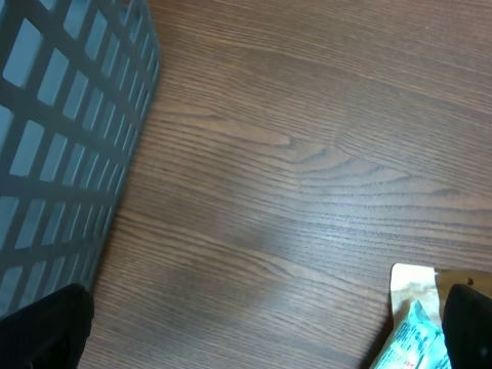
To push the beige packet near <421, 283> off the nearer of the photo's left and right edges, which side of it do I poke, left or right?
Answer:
left
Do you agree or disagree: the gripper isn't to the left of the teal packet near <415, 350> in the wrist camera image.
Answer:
disagree
